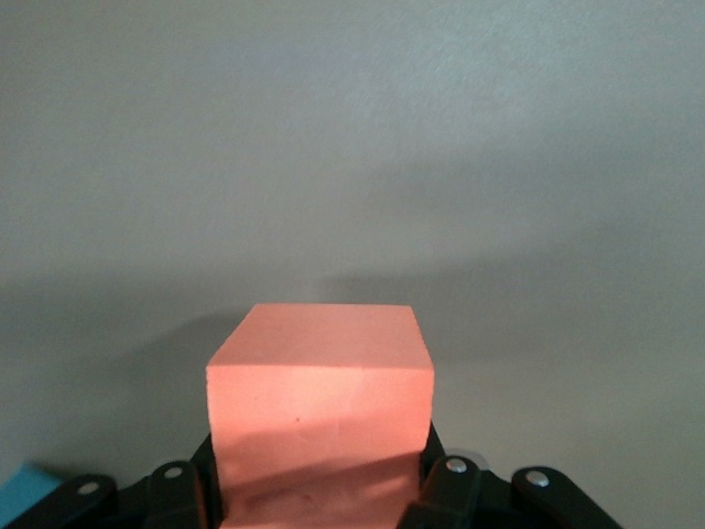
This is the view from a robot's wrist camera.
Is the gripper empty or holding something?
It appears to be holding something between its black fingers.

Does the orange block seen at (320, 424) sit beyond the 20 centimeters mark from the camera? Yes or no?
No

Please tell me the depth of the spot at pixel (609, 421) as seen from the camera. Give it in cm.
27.8 centimeters

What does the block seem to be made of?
It looks like it is made of foam.

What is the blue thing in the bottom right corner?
The blue thing is in the bottom left corner, not the bottom right, and only part of it shows, so I can't tell what it is.

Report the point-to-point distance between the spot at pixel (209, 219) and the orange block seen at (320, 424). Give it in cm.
13.8 centimeters

